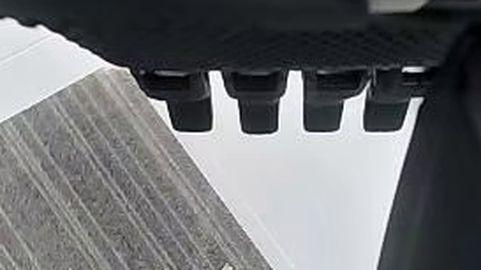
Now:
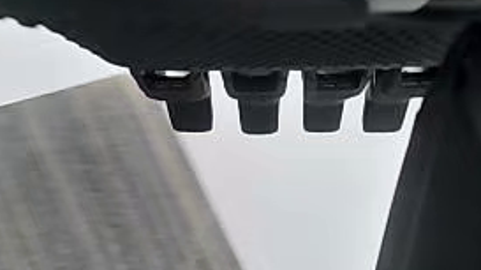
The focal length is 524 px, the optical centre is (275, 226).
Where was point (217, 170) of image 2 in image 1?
[206, 152]
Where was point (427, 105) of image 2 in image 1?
on the gripper
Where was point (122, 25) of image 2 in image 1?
on the gripper
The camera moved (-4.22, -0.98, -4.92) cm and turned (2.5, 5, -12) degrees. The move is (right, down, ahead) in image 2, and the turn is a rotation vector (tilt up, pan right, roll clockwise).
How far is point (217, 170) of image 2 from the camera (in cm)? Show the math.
Match in image 1: (206, 152)
Lens distortion: small
Without the rotation = (206, 152) rotated by (-2.5, -5, 12) degrees = (174, 157)
Shift in x = 174 - 217 = -43 px
Pixels from centre = 174 - 275 = -101 px
Depth = (focal length × move right - pixels from centre × move ahead) / shift = (524 × (-4.22) - (-101) × (-4.92)) / (-43) = (-2211.28 - 496.92) / (-43) = -2708.2 / (-43) = 63.0 cm
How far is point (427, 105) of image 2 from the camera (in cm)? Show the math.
Match in image 1: it moves with the camera, so can't triangulate
Depth by eye ≈ 5.3 cm
